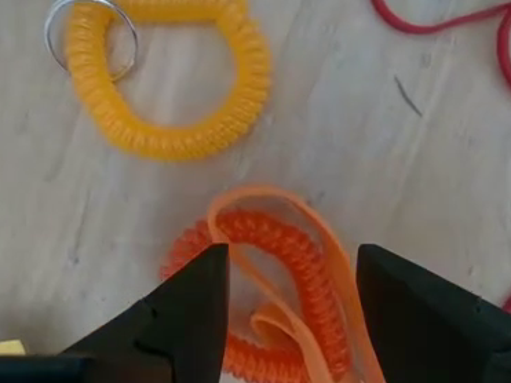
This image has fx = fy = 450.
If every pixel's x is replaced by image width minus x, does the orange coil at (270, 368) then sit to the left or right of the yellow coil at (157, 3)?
left

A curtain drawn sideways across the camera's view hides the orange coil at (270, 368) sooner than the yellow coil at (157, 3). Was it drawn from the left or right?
right

